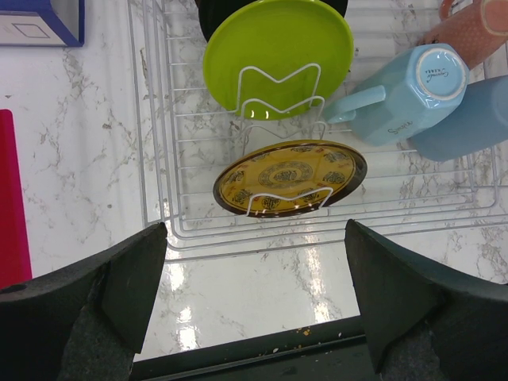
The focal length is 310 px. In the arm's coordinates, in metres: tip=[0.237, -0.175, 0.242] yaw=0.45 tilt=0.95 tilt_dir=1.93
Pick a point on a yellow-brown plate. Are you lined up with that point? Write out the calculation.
Yellow-brown plate: pixel (290, 175)
Spot straight below the gripper: (234, 219)
Offset right in the picture ≈ 0.054 m
Offset up in the picture ≈ 0.045 m
Picture right, in the arm's axes = (cos(yaw), sin(yaw)) = (cos(0.45), sin(0.45)) = (0.900, 0.435)
Picture up, in the arm's axes = (-sin(yaw), cos(yaw)) = (-0.435, 0.900)
Move = offset right · picture right + offset up · picture up = 0.054 · (0.900, 0.435) + 0.045 · (-0.435, 0.900) = (0.029, 0.064) m
Goal = tip + move = (0.237, -0.175) + (0.029, 0.064) = (0.266, -0.111) m
Length of the move = √(0.029² + 0.064²) = 0.070 m
Lined up (within 0.02 m)? 0.070 ≥ 0.02, so no
